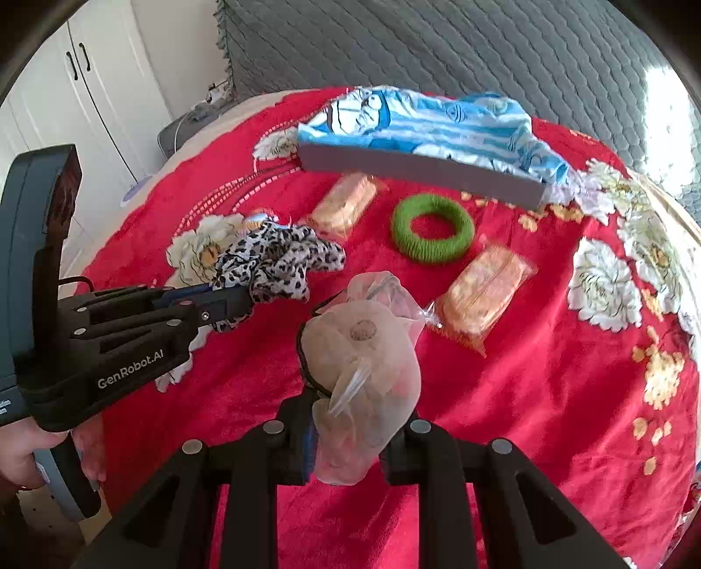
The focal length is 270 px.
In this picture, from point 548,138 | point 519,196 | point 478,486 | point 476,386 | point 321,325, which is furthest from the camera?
point 548,138

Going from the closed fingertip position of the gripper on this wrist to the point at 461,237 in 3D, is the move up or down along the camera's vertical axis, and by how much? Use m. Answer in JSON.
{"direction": "up", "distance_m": 0.090}

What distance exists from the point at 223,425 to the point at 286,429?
11.7 centimetres

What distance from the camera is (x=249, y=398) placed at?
174 mm

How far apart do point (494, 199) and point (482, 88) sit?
0.524 meters

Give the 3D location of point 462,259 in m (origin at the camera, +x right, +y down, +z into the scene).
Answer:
(0.094, -0.035, 0.202)

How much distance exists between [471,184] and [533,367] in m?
0.184

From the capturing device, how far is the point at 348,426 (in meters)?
0.086

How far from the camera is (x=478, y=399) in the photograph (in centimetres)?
14.3

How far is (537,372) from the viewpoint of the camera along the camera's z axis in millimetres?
142

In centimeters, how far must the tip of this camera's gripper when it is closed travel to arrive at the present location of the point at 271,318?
9.8

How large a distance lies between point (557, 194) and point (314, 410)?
0.973 ft

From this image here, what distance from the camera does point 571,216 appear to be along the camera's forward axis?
0.196m

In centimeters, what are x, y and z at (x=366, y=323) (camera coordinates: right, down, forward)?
(0.8, 0.7, 9.6)

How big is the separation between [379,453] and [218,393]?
145 millimetres

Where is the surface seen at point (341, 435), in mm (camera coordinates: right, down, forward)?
(-1, 46, 87)

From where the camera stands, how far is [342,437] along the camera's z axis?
3.44 inches

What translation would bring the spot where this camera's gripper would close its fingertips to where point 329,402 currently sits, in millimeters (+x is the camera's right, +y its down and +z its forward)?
(-7, -1, -37)

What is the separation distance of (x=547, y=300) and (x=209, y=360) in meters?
0.268

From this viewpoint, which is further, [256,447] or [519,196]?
[519,196]

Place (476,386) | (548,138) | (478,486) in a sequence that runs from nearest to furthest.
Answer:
(478,486)
(476,386)
(548,138)

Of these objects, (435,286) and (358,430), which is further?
(435,286)

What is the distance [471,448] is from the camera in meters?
0.072

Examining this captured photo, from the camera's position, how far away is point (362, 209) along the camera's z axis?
0.247 m

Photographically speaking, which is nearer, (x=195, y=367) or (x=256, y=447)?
(x=256, y=447)

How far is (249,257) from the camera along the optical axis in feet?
0.485

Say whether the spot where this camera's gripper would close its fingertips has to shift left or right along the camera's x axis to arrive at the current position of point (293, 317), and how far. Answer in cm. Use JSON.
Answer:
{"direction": "left", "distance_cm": 4.0}
